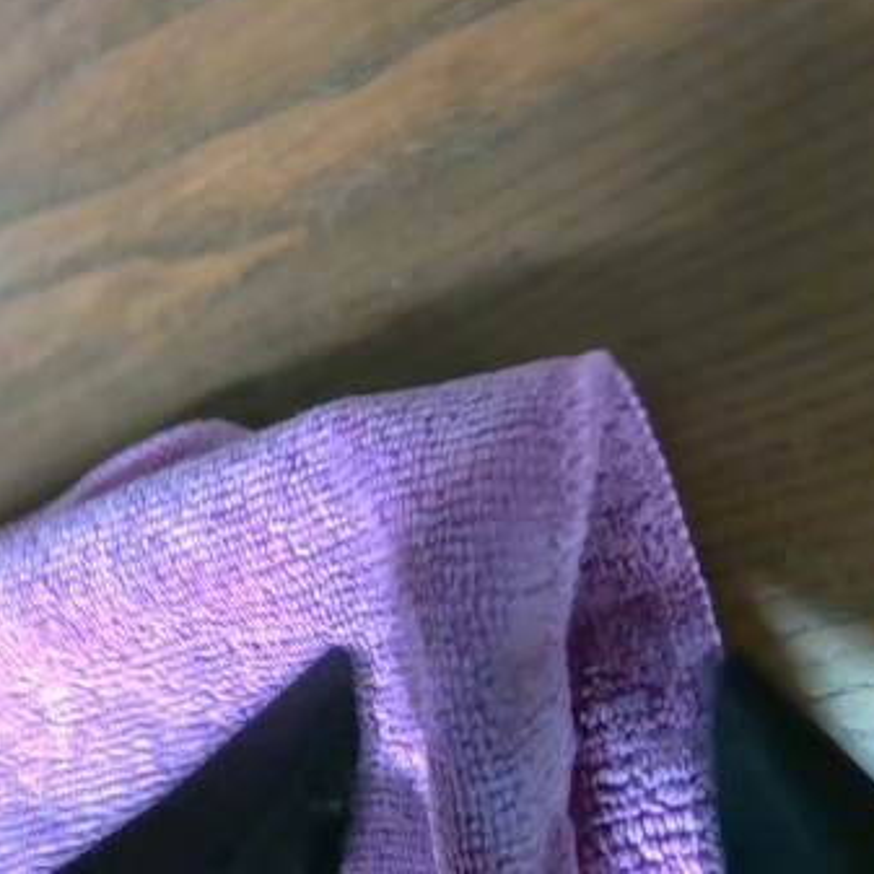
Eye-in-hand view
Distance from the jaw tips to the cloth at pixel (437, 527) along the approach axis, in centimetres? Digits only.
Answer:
0.9
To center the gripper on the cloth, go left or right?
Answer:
left
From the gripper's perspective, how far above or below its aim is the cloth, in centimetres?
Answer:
up by 1.9
